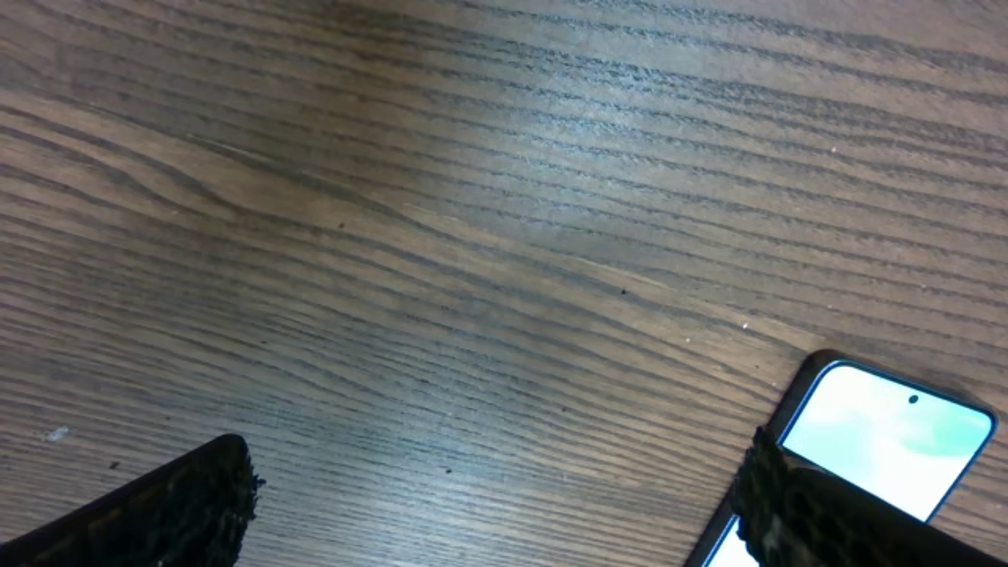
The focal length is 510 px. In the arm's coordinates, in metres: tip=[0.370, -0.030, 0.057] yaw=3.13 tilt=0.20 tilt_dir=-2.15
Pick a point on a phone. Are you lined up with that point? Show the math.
Phone: pixel (887, 432)
Where the gripper would land: (478, 334)
Error right in the image ≈ 0.141 m
Error up in the image ≈ -0.038 m
Image right, in the arm's axes = (cos(yaw), sin(yaw)) = (cos(3.13), sin(3.13)) = (-1.000, 0.012)
Image up, in the arm's axes = (-sin(yaw), cos(yaw)) = (-0.012, -1.000)
Move = error right · image right + error up · image up = 0.141 · (-1.000, 0.012) + (-0.038) · (-0.012, -1.000) = (-0.141, 0.040) m
New position = tip + move = (0.370, -0.030) + (-0.141, 0.040) = (0.229, 0.010) m
Distance to move = √((-0.141)² + 0.040²) = 0.147 m
Lined up (within 0.02 m)? 0.147 ≥ 0.02, so no
